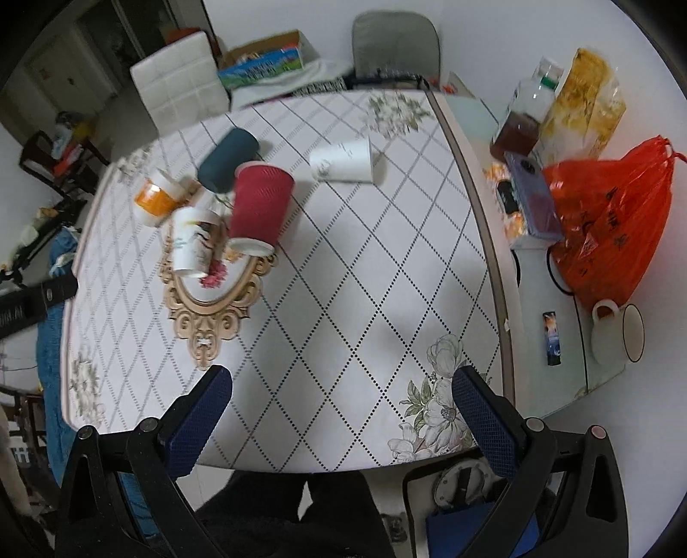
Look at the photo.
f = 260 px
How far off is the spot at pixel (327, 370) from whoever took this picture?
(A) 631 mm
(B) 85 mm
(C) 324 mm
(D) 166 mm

(C) 324 mm

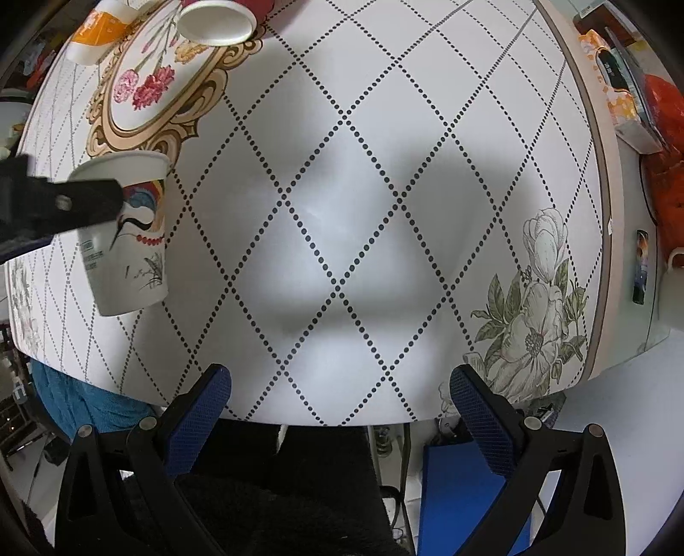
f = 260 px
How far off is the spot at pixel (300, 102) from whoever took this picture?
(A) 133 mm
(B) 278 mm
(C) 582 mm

(A) 133 mm

